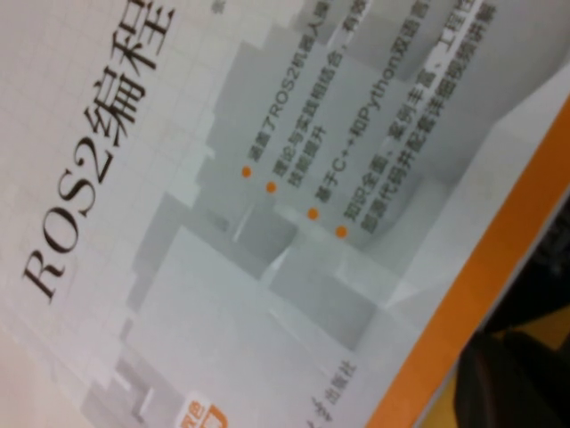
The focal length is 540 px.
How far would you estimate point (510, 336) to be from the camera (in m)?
0.111

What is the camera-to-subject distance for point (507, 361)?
9.9 centimetres

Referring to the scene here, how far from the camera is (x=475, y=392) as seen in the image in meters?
0.104

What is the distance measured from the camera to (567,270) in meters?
0.116

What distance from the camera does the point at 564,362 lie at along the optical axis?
0.324ft

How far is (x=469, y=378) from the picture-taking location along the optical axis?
0.110m

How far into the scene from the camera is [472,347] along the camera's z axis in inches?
4.35

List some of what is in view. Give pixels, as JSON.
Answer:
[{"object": "cover", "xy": [222, 224]}]

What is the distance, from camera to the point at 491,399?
3.58 inches
